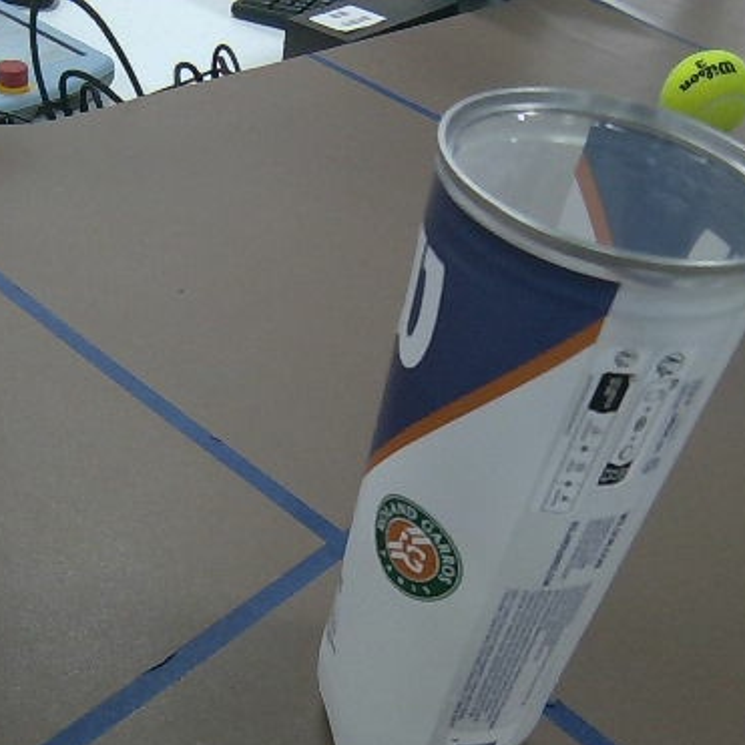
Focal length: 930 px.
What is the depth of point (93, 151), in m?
0.62
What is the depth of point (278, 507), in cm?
40.6
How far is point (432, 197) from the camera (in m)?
0.19
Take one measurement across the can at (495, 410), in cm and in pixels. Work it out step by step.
Real span ≈ 20.1 cm
Edges: (329, 718), (659, 108)
Span in pixels = √((659 - 329)² + (718 - 108)²) = 694 px
